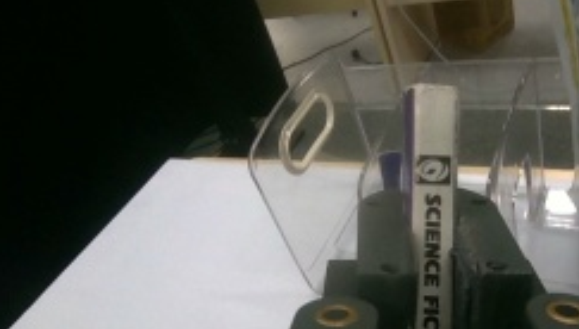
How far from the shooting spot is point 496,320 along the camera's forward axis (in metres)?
0.073

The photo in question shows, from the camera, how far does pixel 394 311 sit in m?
0.075

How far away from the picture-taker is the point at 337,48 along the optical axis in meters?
2.331

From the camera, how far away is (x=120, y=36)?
5.261ft

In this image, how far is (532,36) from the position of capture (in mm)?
1894

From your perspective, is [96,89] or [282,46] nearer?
[96,89]

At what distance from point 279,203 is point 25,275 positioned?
1224mm

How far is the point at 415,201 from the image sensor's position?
8.7cm

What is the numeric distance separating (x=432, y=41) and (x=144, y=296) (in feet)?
5.681

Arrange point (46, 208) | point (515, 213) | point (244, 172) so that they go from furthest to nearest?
point (46, 208)
point (244, 172)
point (515, 213)

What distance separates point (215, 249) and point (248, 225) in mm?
40

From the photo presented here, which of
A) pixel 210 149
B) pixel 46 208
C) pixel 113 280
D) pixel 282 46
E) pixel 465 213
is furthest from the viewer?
pixel 282 46

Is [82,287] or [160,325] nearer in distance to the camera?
[160,325]

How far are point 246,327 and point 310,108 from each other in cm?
18.8

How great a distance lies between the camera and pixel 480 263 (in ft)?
0.245

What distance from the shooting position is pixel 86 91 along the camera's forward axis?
1.527m

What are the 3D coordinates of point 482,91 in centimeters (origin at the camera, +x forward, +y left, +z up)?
(37.9, -14.6, 5.6)

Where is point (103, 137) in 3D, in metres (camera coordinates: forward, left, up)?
(1.582, 0.518, 0.074)

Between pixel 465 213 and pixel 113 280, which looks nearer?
pixel 465 213

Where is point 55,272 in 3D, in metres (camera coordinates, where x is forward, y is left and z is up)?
(1.460, 0.606, -0.289)

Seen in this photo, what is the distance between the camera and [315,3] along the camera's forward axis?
1.840 m

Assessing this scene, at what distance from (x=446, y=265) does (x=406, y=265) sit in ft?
0.044

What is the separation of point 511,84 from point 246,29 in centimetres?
132.3
